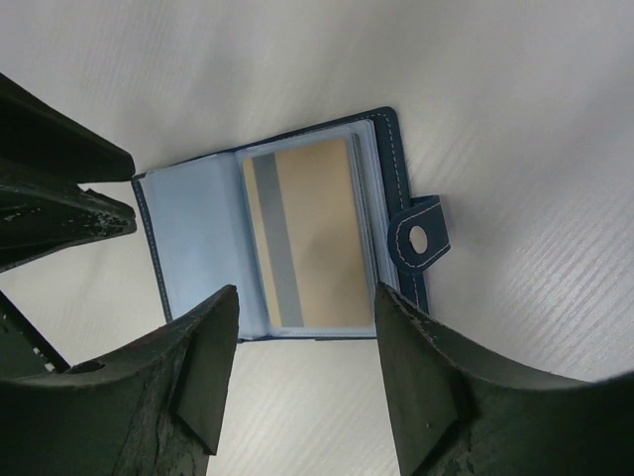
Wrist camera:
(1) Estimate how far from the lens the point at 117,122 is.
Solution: 235 mm.
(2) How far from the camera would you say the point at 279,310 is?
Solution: 196 mm.
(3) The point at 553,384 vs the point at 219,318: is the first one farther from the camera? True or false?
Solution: False.
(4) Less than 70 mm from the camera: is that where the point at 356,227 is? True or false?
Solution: False.
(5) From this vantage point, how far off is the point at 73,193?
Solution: 145 mm.
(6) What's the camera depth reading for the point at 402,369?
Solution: 104 mm.
